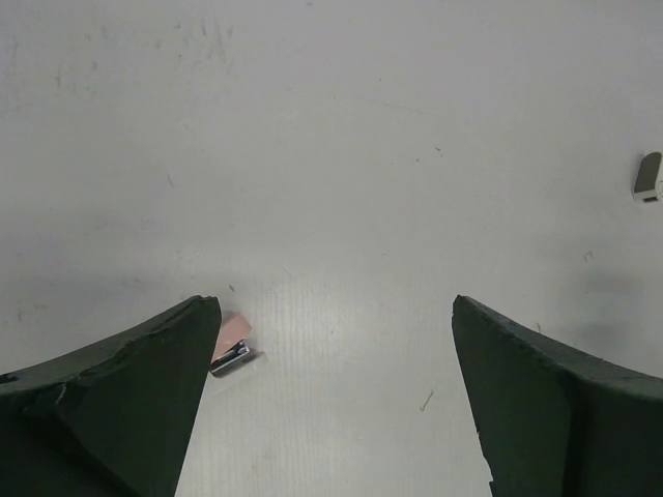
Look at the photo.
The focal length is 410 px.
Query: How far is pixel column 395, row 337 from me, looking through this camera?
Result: Roughly 357 millimeters.
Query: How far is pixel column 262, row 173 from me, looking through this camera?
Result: Roughly 325 millimeters.
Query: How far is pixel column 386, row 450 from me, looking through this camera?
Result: Roughly 344 millimeters.
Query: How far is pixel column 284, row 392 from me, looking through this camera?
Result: Roughly 315 millimeters.
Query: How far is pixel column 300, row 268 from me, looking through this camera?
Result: Roughly 330 millimeters.
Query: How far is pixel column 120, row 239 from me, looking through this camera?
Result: Roughly 282 millimeters.
